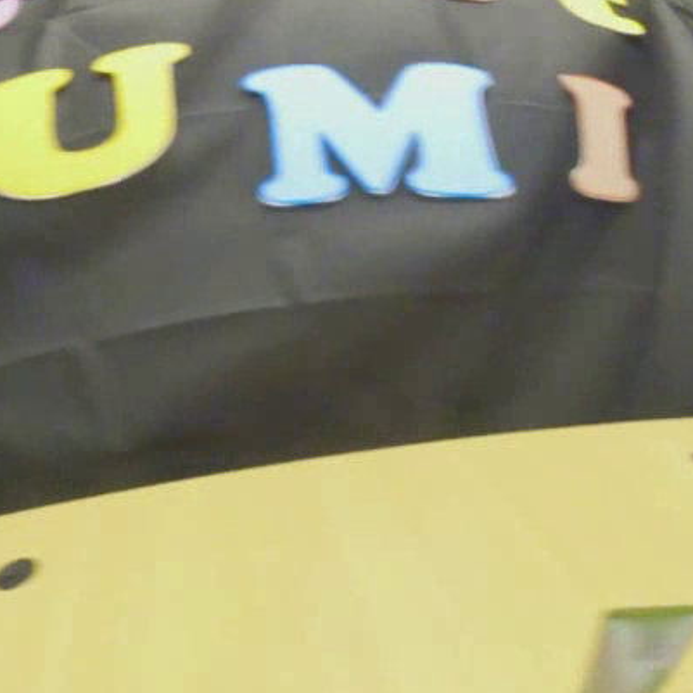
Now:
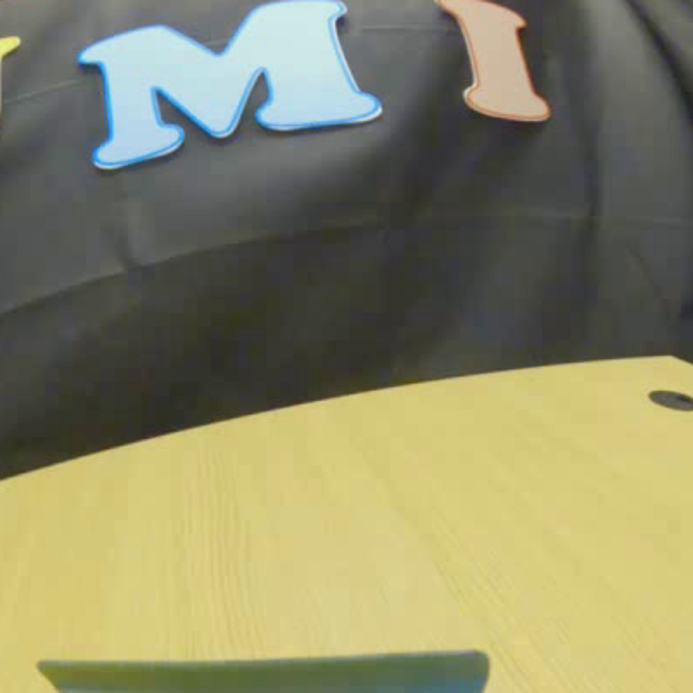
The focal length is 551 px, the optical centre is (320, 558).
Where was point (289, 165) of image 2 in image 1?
[433, 229]
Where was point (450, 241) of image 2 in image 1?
[547, 309]
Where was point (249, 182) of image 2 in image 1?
[399, 240]
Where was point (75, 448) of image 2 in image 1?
[221, 453]
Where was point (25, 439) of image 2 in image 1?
[174, 441]
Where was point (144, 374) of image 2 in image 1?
[292, 396]
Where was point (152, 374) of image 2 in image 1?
[300, 397]
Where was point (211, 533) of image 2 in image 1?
[436, 544]
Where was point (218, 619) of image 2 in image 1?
[474, 602]
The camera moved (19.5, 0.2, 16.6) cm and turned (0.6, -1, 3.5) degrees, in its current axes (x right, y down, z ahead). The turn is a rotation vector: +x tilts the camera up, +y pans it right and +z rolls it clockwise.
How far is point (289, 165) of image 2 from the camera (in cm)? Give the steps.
Match in image 1: (433, 229)
Lens distortion: too large to triangulate
Depth ≈ 55.8 cm
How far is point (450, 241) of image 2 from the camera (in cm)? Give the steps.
Match in image 1: (547, 309)
Lens distortion: too large to triangulate
Depth ≈ 64.5 cm
